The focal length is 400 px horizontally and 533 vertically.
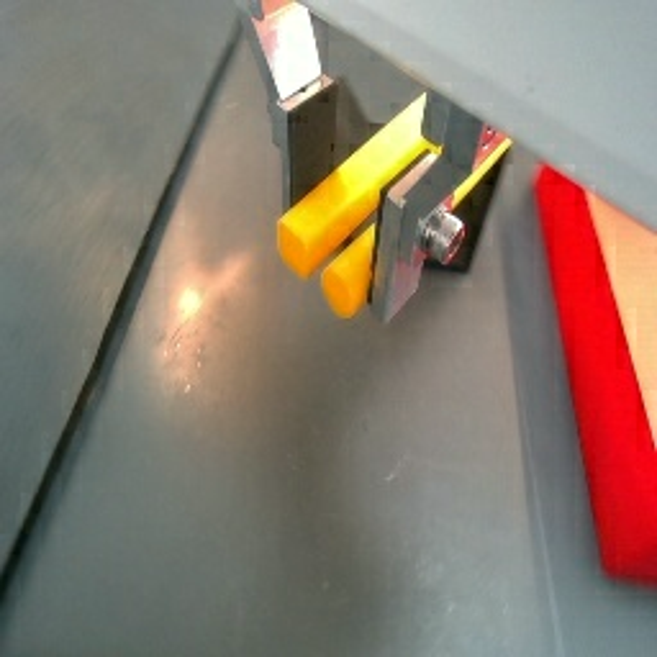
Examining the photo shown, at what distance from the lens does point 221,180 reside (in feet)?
1.049

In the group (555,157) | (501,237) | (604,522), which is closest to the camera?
(555,157)

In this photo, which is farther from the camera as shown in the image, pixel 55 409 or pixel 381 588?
pixel 55 409

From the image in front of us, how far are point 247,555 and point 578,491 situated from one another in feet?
0.567

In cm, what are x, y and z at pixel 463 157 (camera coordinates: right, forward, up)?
(3.9, 10.8, 3.5)

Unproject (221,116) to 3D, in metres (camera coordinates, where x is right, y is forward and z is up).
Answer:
(-0.089, 0.361, 0.145)

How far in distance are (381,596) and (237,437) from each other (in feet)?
0.311

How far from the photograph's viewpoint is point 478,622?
0.181 meters

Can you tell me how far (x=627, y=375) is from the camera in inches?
7.47

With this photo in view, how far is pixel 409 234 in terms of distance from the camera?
11.5 cm

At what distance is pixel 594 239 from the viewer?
23.0 cm

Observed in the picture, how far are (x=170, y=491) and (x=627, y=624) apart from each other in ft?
0.726

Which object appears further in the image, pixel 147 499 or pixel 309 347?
pixel 309 347

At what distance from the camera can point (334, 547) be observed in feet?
0.638

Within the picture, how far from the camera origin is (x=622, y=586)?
0.621 feet

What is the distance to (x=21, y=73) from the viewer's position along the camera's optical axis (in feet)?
0.795

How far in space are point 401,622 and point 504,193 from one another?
254 millimetres

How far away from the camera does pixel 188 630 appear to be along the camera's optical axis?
0.177 meters

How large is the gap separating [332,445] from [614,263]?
0.171m

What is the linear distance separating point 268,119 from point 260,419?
0.225m

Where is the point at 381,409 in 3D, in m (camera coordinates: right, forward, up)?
(0.034, 0.230, -0.033)

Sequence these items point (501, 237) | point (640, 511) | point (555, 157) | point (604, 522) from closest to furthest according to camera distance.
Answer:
point (555, 157) → point (640, 511) → point (604, 522) → point (501, 237)

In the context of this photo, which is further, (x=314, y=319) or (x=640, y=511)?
(x=314, y=319)
